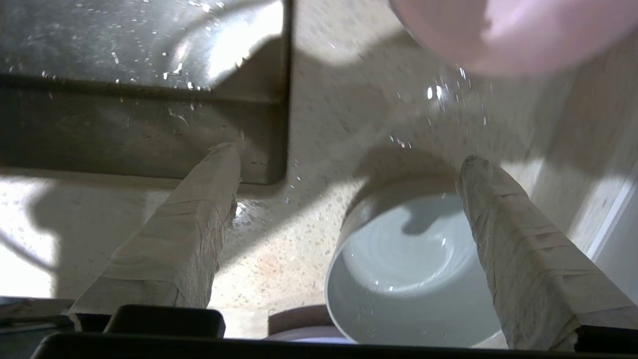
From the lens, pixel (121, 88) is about 37.2 centimetres away.
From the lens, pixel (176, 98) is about 37.8 centimetres away.
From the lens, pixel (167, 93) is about 37.5 centimetres away.
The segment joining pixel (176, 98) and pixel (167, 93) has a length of 1.2 centimetres.
